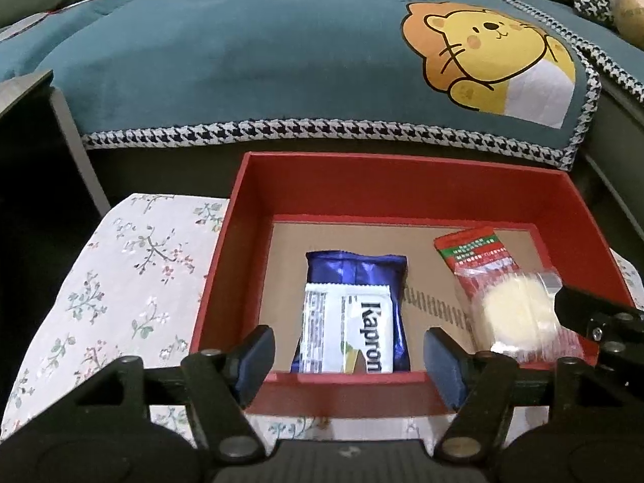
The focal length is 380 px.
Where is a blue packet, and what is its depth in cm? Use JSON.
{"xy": [327, 266], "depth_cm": 28.9}
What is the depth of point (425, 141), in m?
0.451
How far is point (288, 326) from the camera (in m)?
0.271
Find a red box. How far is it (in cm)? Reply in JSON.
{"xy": [398, 190], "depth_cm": 32.3}
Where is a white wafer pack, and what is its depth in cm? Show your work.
Position in the image: (347, 321)
Edges: (301, 327), (393, 329)
Size in the image = √((393 − 301)² + (329 − 327)²) = 92 px
Actual size ≈ 5.8 cm
Depth = focal length × actual size / size in the image = 380 × 5.8 / 92 = 24.0 cm
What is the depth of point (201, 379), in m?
0.085
